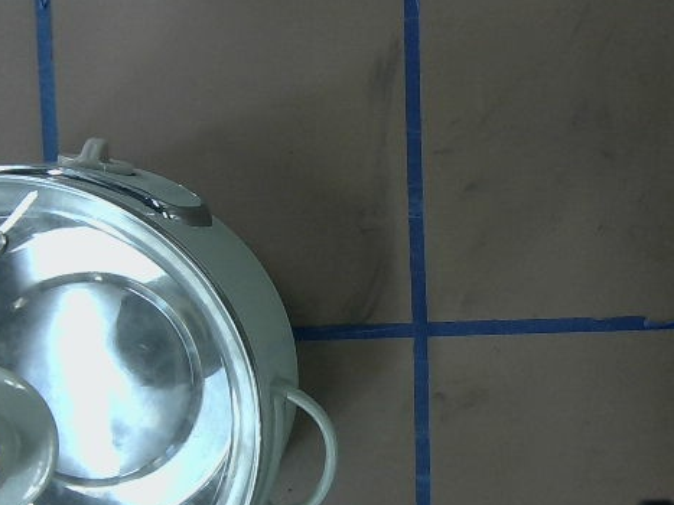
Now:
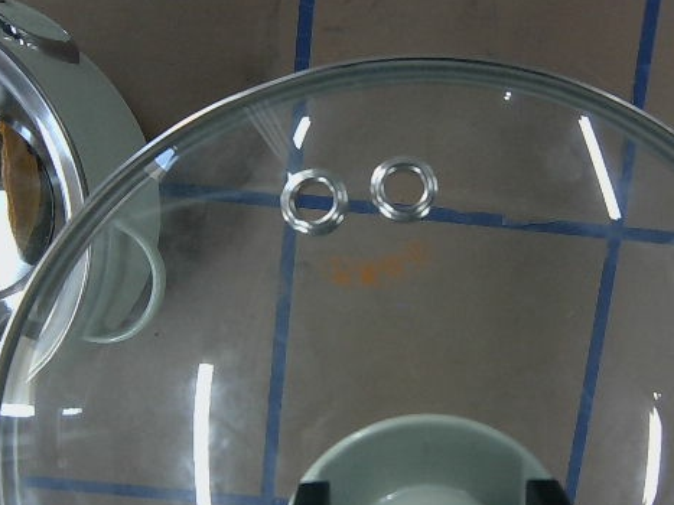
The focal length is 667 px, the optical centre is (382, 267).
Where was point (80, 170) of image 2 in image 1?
[246, 345]
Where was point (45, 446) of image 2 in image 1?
out of view
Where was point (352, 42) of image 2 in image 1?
[465, 161]
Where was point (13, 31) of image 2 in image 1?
[155, 204]
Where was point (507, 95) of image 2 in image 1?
moved
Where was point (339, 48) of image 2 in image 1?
[453, 169]
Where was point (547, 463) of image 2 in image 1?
out of view
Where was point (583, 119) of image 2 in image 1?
moved
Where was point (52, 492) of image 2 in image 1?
out of view
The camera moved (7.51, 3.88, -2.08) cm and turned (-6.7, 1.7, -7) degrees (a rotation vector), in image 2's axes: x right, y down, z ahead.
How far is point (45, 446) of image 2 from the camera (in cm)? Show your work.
Same point in image 1: out of view, so can't triangulate
Depth by eye: about 19.9 cm
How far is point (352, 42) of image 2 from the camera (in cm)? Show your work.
Same point in image 1: (465, 161)
Lens distortion: small
Without the rotation = (465, 161) rotated by (6.7, -1.7, 7) degrees = (464, 90)
Parallax in x = 464 - 352 = 112 px
Pixels from centre = 464 - 382 = 82 px
Depth = (focal length * move right - pixels from centre * move ahead) / parallax = (667 * 7.51 - 82 * (-2.08)) / 112 = (5009.17 - (-170.56)) / 112 = 5179.73 / 112 = 46.2 cm
